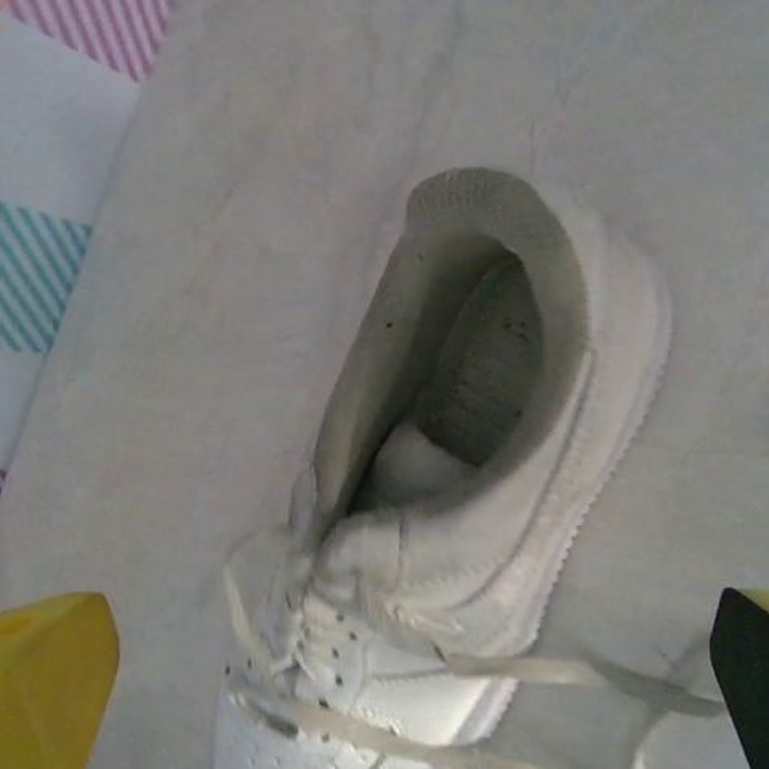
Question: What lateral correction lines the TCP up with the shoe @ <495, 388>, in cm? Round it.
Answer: right 3 cm

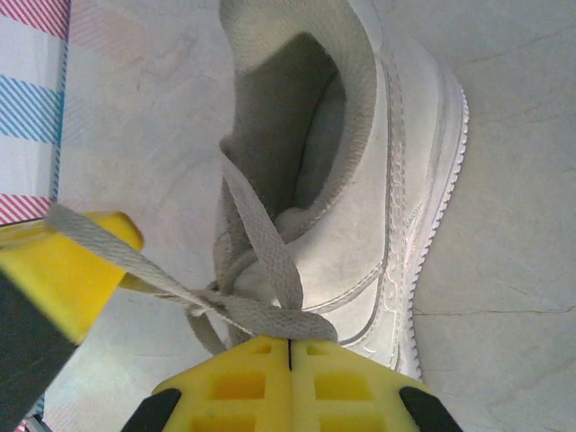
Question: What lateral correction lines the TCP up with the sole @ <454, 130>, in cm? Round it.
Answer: right 8 cm

